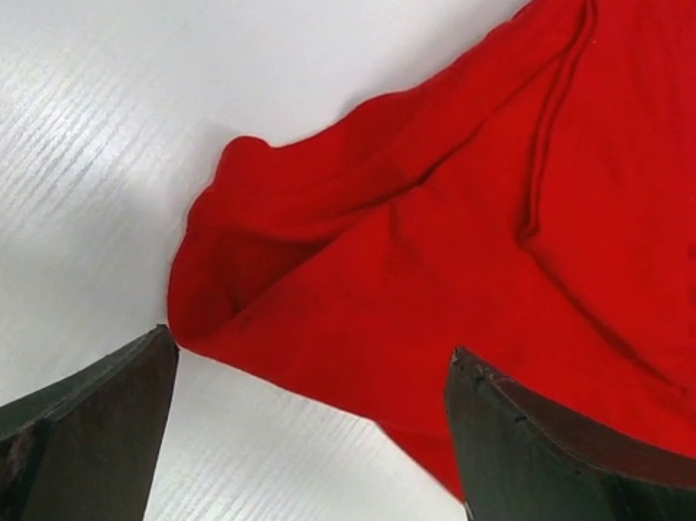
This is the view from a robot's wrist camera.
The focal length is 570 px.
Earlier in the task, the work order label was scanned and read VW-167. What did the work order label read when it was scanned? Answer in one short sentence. The work order label read VW-167.
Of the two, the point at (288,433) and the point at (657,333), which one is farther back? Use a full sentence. Between the point at (288,433) and the point at (657,333), the object deeper in the scene is the point at (657,333).
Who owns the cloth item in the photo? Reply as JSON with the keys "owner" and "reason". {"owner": null, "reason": "The photo does not show who owns the cloth item."}
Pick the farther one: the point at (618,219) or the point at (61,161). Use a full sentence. Between the point at (618,219) and the point at (61,161), the one lying at greater depth is the point at (618,219).
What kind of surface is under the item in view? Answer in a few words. A pale, whitish surface with fine lines.
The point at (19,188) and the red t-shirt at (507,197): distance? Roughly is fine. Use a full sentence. The point at (19,188) and the red t-shirt at (507,197) are 0.19 meters apart.
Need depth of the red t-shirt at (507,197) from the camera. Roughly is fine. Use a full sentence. From where the picture was taken, the red t-shirt at (507,197) is about 0.25 meters away.
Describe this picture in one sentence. A piece of red fabric, folded and wrinkled, lies on a pale surface with the two dark fingers of a gripper in the foreground.
